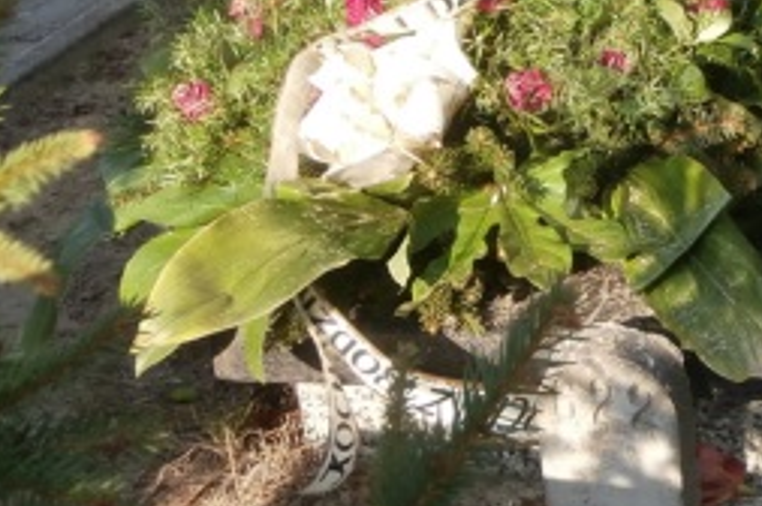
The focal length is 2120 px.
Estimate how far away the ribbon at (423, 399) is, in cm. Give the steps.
Edges: (298, 395), (535, 396)
True size ≈ 24.9 cm
Size in the image = √((535 - 298)² + (396 - 395)²) = 237 px
Depth = focal length × true size / size in the image = 2120 × 24.9 / 237 = 222.7 cm
